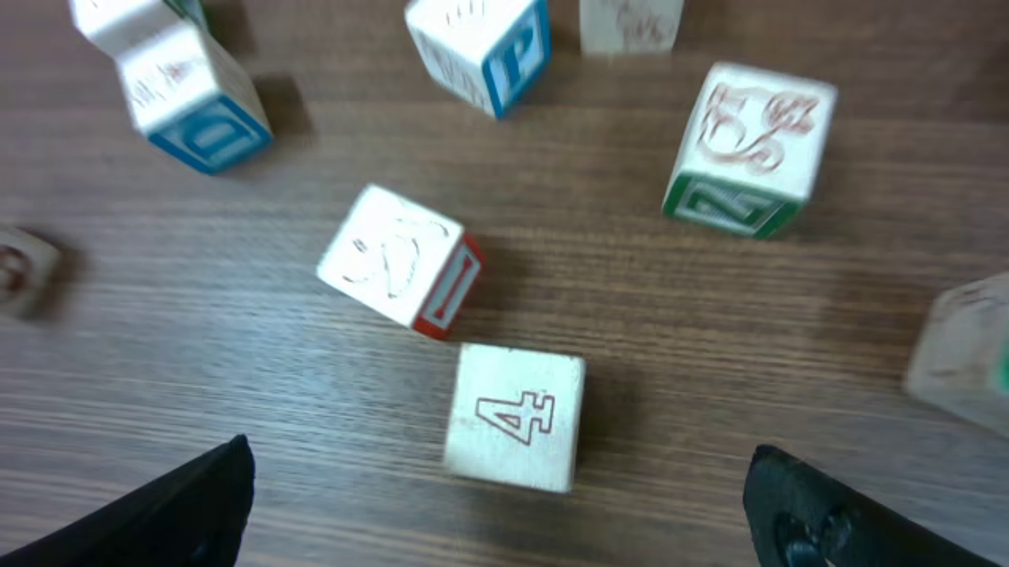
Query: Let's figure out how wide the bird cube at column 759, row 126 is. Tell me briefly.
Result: Close to 3.1 cm.
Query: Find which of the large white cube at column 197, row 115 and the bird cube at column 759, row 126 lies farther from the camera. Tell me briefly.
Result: That's the large white cube.
